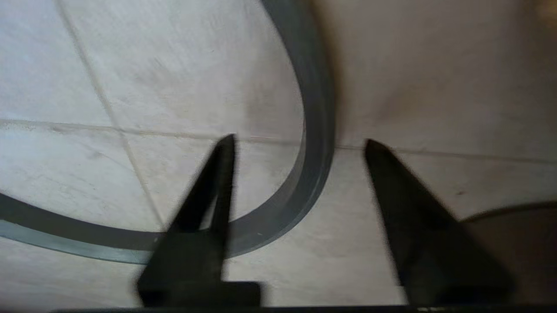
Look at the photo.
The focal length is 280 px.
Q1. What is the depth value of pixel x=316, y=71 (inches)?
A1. 4.1 inches.

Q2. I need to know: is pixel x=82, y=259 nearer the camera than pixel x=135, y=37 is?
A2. Nope.

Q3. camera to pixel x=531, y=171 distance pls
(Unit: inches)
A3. 6.1 inches.

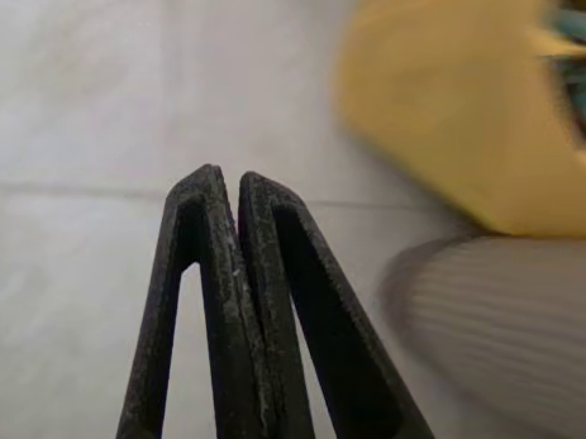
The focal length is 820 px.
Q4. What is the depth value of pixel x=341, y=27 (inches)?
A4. 31.6 inches.

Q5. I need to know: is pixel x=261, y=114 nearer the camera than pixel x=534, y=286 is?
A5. Nope.

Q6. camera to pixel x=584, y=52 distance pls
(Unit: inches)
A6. 23.3 inches.

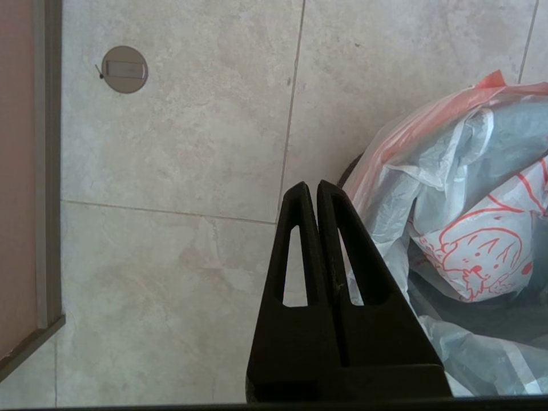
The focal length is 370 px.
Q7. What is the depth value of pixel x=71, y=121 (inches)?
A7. 19.9 inches.

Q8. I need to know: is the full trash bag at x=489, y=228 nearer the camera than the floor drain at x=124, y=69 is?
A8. Yep.

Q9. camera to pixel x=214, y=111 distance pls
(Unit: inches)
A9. 20.1 inches.

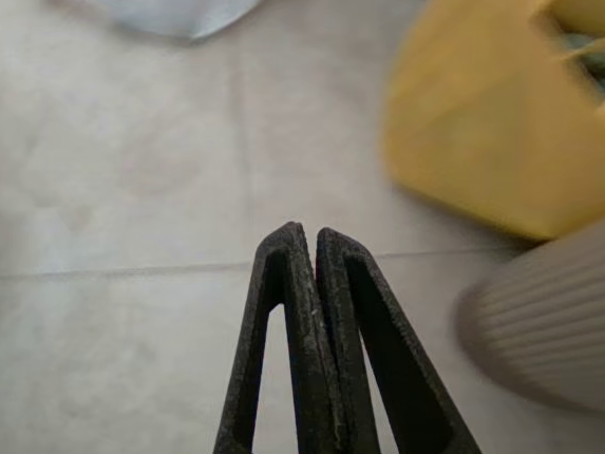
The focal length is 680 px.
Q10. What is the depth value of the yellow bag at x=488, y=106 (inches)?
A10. 24.6 inches.

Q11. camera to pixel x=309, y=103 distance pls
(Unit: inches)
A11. 30.8 inches.

